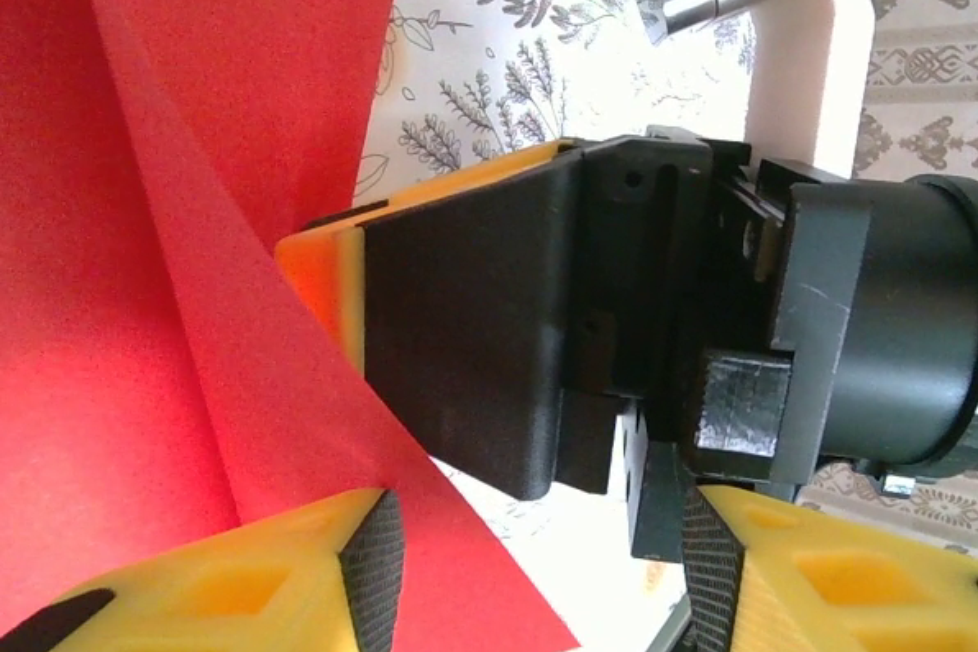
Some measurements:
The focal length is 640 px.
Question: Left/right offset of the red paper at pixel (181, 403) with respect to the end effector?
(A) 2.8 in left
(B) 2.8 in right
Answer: A

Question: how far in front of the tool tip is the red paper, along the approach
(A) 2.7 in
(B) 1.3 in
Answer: B

